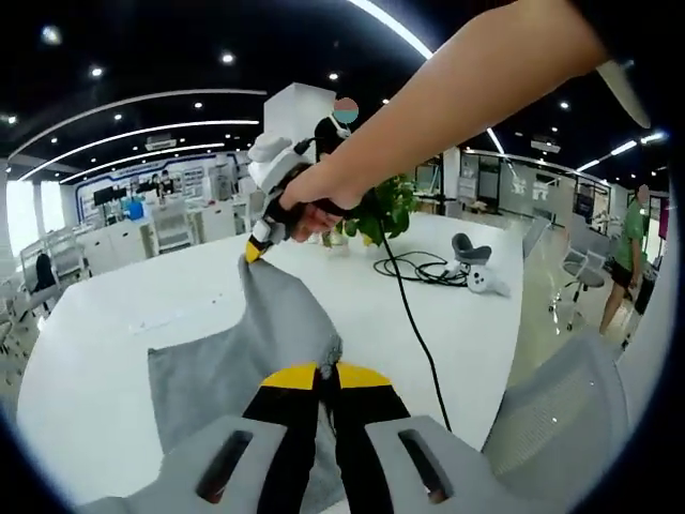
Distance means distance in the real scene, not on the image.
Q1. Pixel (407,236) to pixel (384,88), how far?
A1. 3.87 m

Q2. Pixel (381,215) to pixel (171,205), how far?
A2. 2.51 m

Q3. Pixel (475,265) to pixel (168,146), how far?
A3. 7.15 m

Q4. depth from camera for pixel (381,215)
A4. 0.67 m

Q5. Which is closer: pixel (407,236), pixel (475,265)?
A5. pixel (475,265)

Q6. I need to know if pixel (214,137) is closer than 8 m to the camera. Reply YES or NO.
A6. YES

